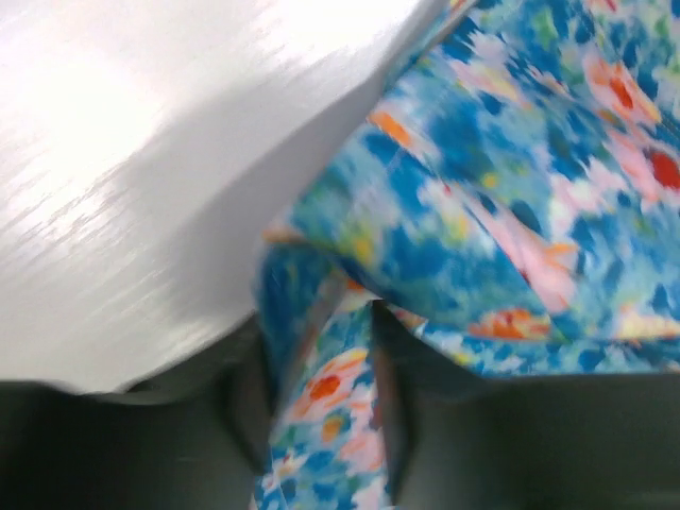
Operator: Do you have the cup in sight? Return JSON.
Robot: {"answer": false}
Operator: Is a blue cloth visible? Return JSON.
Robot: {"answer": true}
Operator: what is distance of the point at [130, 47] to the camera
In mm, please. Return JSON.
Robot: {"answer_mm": 118}
